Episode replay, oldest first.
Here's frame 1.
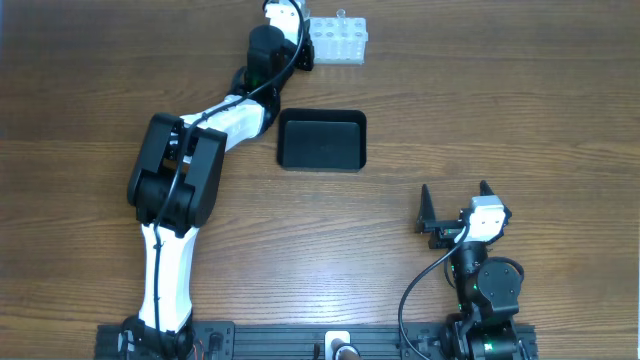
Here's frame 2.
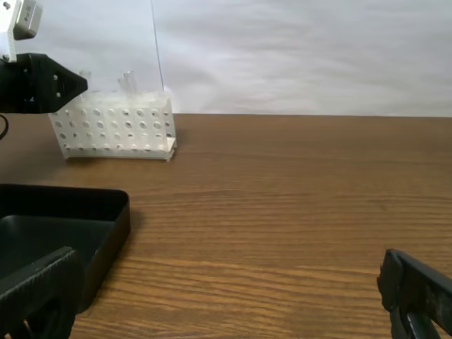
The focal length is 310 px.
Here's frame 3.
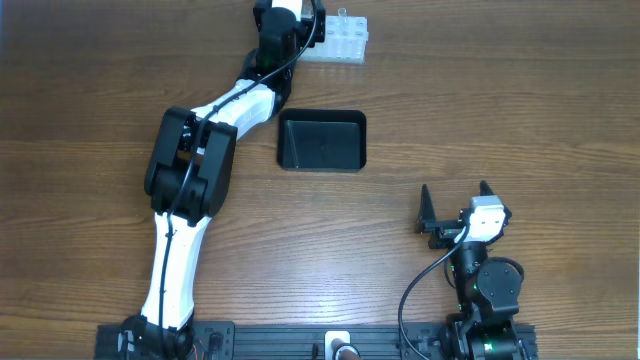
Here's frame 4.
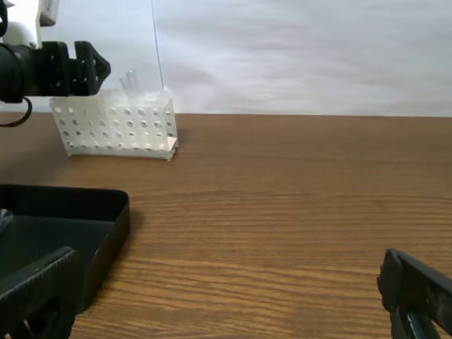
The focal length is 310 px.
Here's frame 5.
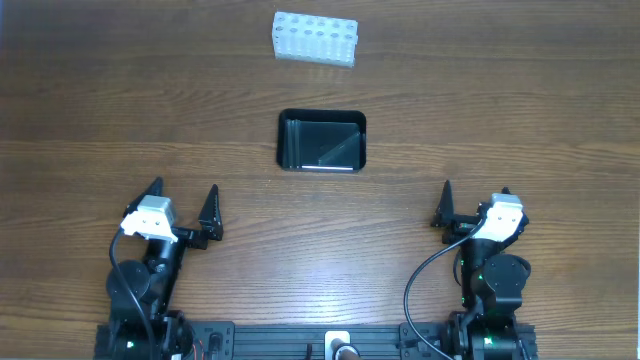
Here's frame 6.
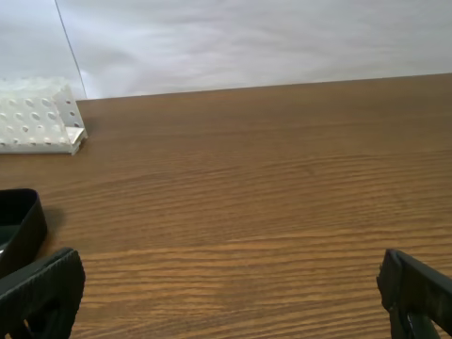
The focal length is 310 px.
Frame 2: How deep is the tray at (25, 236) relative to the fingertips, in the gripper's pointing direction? 7.6 in.
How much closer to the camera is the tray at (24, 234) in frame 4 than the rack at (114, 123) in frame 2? 4.4 in.
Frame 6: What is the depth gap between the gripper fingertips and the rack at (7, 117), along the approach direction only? 12.5 in.
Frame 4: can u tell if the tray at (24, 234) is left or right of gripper Left.
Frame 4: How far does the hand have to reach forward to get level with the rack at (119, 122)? 14.3 in.
